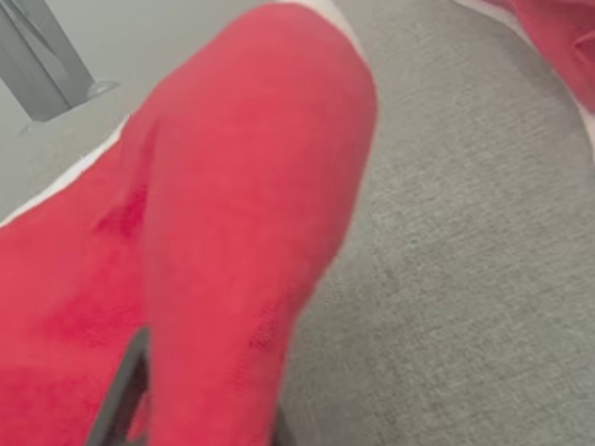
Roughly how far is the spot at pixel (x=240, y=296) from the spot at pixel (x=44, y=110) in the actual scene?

64.2 centimeters

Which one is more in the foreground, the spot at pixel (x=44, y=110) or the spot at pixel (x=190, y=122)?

the spot at pixel (x=190, y=122)

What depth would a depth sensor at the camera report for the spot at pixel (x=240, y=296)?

8.2 centimeters

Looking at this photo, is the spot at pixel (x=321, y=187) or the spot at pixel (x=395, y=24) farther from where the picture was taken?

the spot at pixel (x=395, y=24)

